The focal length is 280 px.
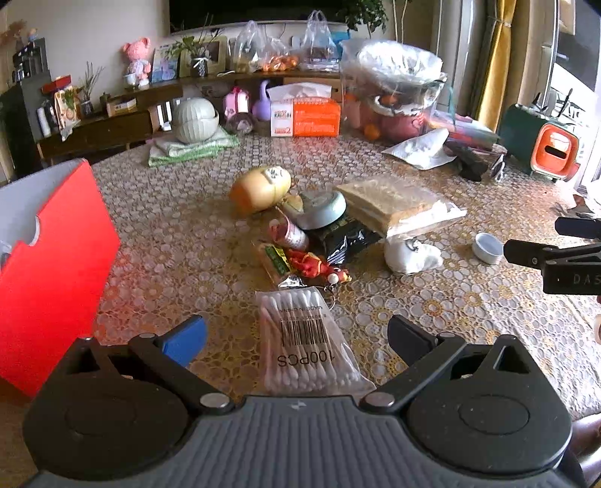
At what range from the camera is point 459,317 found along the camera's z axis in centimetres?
21.0

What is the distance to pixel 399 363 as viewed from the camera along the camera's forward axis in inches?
7.18

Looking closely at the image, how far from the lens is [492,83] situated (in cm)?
107.0

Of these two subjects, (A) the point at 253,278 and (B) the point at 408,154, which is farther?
(B) the point at 408,154

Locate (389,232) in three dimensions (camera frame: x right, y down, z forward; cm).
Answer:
(8.3, -1.6, 24.8)

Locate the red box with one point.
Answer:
(53, 270)

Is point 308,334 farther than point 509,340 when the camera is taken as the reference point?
Yes

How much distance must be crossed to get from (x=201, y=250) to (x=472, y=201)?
0.37 m

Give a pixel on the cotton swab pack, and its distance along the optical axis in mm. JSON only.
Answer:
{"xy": [306, 338], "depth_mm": 175}

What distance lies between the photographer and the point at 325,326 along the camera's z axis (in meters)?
0.18

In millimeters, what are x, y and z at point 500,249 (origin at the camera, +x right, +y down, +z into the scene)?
(232, -1, 261)

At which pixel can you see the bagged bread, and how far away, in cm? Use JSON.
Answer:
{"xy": [394, 205], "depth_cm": 26.4}

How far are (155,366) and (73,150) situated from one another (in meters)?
2.31

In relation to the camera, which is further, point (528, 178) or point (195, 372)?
point (528, 178)

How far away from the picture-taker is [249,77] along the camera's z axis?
1344mm

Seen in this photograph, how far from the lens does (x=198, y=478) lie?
0.114ft

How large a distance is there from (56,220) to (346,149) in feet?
1.44

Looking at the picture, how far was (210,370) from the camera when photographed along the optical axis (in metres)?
0.18

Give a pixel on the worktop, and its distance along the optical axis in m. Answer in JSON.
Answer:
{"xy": [180, 240], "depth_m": 0.280}

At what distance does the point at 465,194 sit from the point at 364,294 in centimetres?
27.5

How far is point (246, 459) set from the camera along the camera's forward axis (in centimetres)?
4.0
